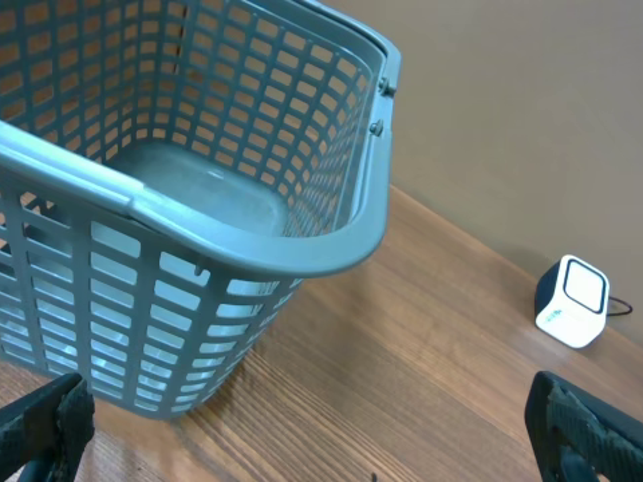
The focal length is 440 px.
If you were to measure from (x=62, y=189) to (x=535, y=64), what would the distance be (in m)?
0.722

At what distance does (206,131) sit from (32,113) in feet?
0.817

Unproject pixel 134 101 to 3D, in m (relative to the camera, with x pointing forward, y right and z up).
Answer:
(0.535, -0.234, 0.175)

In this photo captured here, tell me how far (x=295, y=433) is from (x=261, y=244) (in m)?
0.312

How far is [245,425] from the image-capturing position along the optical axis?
406 millimetres

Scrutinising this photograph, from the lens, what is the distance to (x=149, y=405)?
338 mm

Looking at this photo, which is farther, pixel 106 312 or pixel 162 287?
pixel 106 312

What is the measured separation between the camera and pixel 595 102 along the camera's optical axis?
670mm

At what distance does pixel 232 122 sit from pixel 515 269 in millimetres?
572

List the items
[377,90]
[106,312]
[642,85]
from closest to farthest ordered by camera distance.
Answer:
[106,312]
[377,90]
[642,85]

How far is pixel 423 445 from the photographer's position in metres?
0.467

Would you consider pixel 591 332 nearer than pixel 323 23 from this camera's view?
No

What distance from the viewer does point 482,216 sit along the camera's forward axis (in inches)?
32.58

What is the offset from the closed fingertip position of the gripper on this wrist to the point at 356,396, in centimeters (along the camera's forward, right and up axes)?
(38.2, 4.2, -13.8)

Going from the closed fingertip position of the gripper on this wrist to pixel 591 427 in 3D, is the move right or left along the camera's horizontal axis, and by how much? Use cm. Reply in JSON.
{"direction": "right", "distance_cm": 4.9}

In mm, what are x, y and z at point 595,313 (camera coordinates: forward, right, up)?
(678, 424, -113)

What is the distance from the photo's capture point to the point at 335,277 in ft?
1.983

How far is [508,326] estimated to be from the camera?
67.8cm

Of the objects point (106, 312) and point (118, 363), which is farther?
point (106, 312)

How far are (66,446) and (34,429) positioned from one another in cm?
1.2

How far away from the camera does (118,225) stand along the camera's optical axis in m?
0.186

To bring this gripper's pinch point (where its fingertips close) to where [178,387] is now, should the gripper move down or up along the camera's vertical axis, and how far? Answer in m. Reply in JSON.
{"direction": "down", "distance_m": 0.068}

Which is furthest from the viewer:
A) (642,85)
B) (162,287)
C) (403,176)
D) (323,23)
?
(403,176)

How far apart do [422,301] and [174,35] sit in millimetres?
483

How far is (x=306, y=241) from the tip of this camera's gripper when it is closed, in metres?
0.094

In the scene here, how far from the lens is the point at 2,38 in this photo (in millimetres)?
301

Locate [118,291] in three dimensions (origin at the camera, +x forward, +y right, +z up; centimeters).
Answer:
(23.8, -11.3, -2.8)
